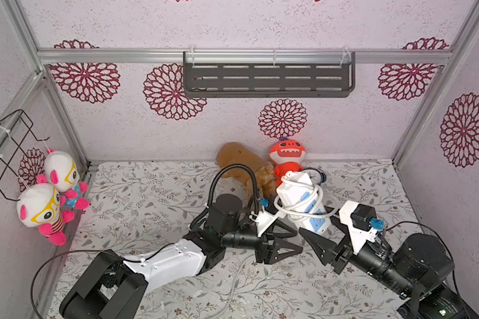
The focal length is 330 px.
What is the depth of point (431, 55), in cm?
95.5
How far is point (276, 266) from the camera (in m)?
0.970
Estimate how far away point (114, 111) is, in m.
1.107
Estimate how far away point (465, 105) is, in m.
0.932
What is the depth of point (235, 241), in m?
0.725
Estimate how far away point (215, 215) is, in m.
0.668
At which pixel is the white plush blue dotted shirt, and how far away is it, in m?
(62, 173), 0.944 m
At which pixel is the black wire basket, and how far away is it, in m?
(14, 131), 0.820 m
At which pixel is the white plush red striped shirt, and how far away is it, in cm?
(39, 206), 86.4 cm
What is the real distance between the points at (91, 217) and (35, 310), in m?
0.644
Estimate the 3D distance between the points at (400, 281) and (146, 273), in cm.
40.6
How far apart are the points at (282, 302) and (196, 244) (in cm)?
38.0
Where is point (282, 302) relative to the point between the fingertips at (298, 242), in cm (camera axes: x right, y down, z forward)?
-1.5, 18.5, 13.8
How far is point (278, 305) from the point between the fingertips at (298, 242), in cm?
23.2
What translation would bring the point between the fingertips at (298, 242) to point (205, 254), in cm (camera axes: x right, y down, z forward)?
-20.9, 0.6, -11.9
